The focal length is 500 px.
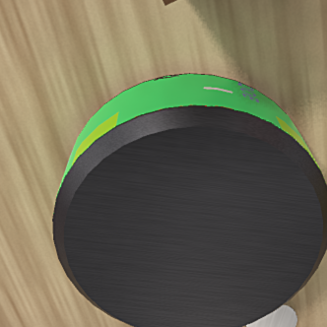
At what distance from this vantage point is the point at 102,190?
0.141 m

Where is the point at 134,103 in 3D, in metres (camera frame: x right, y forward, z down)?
(-0.008, 0.144, -0.017)

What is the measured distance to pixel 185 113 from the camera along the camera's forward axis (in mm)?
133

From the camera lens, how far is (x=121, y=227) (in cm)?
14.7

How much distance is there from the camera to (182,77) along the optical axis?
154 mm

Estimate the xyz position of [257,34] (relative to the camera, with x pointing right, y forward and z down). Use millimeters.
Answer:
(30, 155, -40)

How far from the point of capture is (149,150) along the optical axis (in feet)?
0.443

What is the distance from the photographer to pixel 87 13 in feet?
0.497

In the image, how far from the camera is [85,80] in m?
0.162

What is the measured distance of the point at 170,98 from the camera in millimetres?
139

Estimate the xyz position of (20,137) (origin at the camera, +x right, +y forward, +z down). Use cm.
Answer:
(-4.8, 17.2, -0.9)

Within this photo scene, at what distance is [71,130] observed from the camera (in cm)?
17.1
